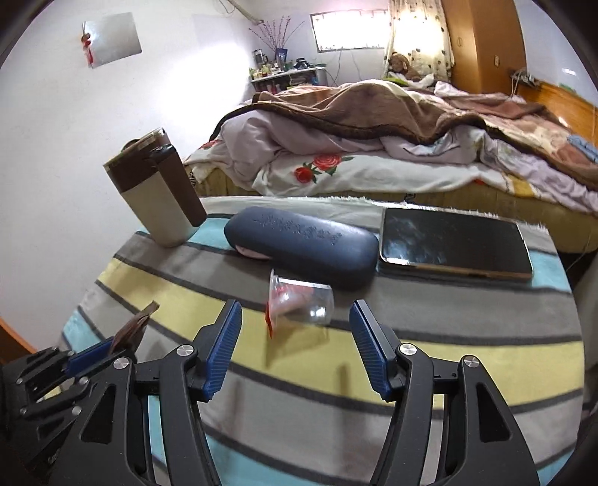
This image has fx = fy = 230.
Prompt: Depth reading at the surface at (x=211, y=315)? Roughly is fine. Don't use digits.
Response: One hundred eighty-three millimetres.

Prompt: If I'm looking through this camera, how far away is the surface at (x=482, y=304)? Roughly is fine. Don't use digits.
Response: One hundred thirty millimetres.

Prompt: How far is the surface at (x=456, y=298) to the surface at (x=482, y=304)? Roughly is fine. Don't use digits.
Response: Twenty-six millimetres.

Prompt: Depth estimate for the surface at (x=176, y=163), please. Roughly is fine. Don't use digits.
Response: One hundred ninety-two millimetres.

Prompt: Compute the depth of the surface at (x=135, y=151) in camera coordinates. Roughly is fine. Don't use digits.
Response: One hundred eighty-four millimetres.

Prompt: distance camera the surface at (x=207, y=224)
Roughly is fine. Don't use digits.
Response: Two hundred eighty-five millimetres.

